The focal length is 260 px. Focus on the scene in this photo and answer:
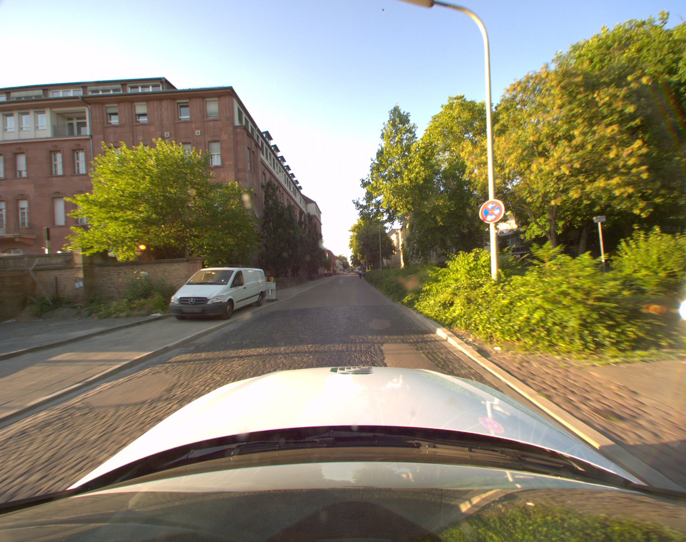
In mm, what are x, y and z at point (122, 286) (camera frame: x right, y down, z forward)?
(-10173, 763, 11591)

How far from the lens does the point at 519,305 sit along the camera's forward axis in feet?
17.0

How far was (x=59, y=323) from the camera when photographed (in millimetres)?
10323

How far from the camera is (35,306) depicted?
11.6m

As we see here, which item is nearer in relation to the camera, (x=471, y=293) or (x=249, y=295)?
(x=471, y=293)

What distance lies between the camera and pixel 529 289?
16.8 ft

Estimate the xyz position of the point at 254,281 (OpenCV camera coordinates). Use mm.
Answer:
(-4314, 570, 11814)

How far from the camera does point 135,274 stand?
11.6 m

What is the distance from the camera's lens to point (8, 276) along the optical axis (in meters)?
10.7

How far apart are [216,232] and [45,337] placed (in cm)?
645

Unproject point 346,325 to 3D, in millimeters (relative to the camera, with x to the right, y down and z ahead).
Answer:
(-27, 1665, 7728)

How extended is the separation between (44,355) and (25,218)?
99.4 ft

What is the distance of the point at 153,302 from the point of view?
10569 mm

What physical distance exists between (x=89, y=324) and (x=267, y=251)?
16692 mm

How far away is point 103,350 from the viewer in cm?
597

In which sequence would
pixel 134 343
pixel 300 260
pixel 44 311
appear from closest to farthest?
pixel 134 343 → pixel 44 311 → pixel 300 260

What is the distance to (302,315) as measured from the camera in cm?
1024

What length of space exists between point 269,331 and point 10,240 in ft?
101

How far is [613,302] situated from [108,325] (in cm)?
1451

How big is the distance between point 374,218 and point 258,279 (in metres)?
13.4

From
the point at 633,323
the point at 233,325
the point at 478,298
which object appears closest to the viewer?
the point at 633,323

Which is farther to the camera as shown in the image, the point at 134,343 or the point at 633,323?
the point at 134,343
